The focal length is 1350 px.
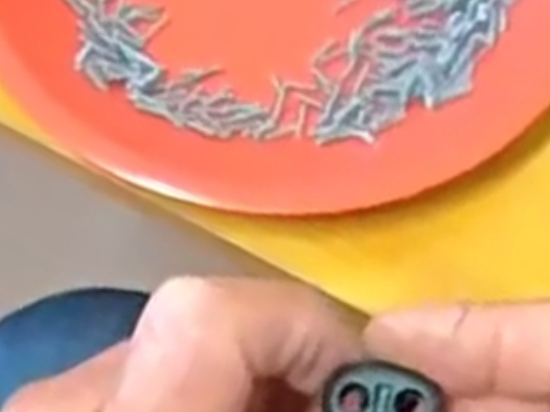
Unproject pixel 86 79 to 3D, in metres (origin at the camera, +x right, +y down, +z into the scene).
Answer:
(-0.056, -0.038, 0.398)

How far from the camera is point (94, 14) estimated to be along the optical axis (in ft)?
1.36

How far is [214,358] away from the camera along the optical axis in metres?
0.23

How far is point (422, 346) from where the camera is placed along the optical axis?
0.24 meters

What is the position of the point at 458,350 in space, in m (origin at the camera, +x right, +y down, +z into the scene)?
(0.032, 0.025, 0.238)

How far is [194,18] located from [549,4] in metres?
0.11

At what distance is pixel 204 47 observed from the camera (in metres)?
0.41

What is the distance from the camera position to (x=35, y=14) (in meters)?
0.40

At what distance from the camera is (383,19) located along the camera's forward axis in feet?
1.36

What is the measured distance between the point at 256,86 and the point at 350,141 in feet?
0.11

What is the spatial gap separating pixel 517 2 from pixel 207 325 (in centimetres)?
21.7

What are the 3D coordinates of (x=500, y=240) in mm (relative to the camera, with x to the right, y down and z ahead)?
(65, 10, 389)

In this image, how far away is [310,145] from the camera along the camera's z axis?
1.299 ft

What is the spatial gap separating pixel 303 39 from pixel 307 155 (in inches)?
1.66

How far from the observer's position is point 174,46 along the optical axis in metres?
0.41

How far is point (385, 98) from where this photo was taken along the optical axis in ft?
1.32
